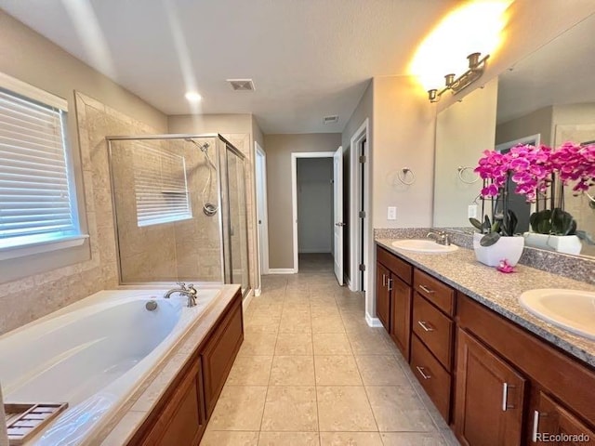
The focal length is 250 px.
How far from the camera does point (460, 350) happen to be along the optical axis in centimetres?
114

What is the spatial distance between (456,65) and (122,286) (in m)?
3.36

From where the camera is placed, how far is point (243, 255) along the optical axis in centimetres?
312

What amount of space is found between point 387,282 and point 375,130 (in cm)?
134

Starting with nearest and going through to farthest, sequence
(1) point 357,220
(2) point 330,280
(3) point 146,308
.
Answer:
(3) point 146,308, (1) point 357,220, (2) point 330,280

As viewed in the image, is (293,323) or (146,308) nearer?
(146,308)

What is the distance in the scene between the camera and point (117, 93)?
228cm

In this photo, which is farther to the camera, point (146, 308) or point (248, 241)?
point (248, 241)

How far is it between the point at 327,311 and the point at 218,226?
1.51 meters

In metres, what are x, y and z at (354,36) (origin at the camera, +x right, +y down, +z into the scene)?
(0.38, -1.25, 1.70)

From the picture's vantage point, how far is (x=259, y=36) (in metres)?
1.69

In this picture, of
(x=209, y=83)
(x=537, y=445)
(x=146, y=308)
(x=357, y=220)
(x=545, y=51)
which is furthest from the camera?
(x=357, y=220)

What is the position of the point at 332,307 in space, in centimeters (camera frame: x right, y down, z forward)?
(40, 96, 292)

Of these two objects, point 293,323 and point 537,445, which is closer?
point 537,445

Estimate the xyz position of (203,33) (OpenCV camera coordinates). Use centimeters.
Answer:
(-61, -123, 166)

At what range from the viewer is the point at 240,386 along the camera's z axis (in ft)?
5.59

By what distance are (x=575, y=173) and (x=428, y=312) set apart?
3.08 ft

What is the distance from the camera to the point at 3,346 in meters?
1.26

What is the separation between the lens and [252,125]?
316 cm

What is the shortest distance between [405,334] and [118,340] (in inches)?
77.5

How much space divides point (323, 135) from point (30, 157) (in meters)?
3.40

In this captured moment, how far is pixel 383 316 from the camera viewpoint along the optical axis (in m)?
2.21

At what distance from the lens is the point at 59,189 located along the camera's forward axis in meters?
1.71
